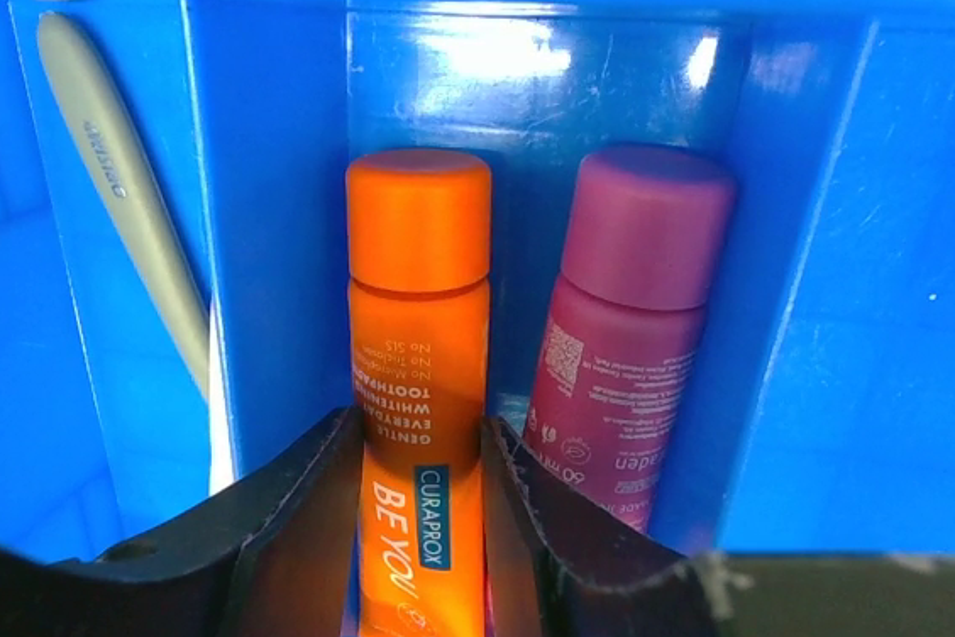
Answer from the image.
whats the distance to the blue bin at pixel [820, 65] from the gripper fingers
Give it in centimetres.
Roughly 10.0 cm.

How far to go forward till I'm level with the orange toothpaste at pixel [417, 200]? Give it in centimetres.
It's 1.3 cm.

